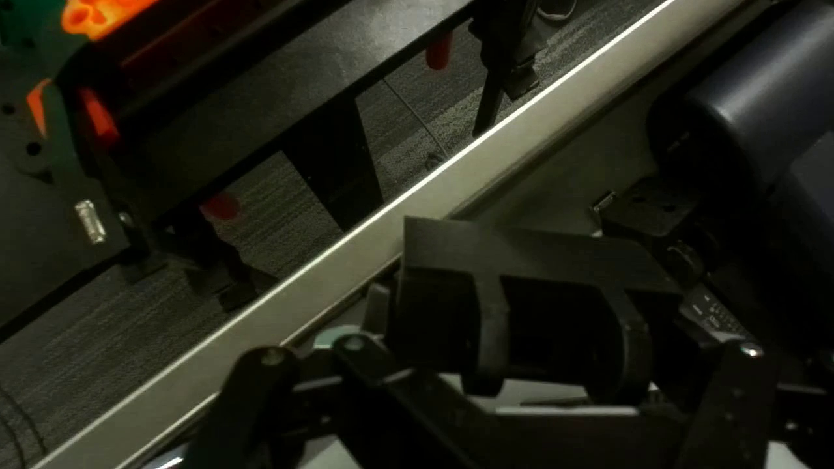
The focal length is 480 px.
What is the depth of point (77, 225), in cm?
18.5
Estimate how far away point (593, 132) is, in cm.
24.1
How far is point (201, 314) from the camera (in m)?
1.059
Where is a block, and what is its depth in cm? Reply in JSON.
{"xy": [521, 250], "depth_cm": 13.8}
